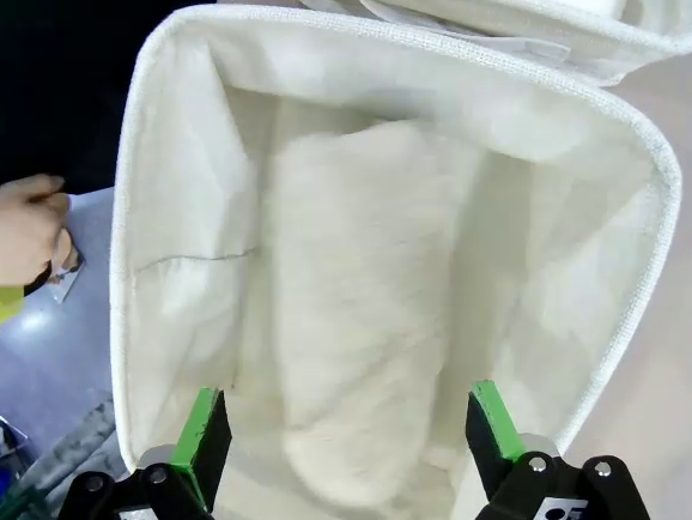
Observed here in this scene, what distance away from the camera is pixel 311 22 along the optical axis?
0.138 m

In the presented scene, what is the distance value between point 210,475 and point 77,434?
5.862 feet

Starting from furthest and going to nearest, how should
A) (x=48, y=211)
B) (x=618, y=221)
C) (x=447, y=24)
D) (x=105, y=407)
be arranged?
(x=105, y=407) → (x=48, y=211) → (x=447, y=24) → (x=618, y=221)

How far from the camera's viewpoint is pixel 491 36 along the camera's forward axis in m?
0.178

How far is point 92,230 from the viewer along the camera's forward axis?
1.351m

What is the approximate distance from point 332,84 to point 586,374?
0.165 metres

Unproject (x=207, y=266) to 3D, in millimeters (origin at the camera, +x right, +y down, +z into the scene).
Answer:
(-87, 4, 266)

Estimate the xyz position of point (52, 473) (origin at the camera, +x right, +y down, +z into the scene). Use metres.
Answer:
(-1.058, 0.760, 1.170)

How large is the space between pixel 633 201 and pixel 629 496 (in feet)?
0.338

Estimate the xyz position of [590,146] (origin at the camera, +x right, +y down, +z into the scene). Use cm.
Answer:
(9.6, -4.5, 14.9)

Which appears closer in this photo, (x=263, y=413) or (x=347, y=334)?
(x=347, y=334)

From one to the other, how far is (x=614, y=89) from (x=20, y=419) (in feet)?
9.164

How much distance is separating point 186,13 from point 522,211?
20.9 centimetres

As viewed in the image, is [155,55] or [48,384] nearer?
[155,55]

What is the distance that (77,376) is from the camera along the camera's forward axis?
62.58 inches

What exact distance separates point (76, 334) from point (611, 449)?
5.948 ft

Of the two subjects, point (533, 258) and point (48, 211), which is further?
point (48, 211)

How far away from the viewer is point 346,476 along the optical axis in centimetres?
26.5

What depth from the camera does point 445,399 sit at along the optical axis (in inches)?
11.60

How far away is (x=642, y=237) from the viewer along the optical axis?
0.415 ft

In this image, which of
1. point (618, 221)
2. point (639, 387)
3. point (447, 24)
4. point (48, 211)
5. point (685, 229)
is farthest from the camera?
point (48, 211)

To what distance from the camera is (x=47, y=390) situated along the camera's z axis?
168.6 cm

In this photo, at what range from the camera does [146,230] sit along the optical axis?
0.687 feet
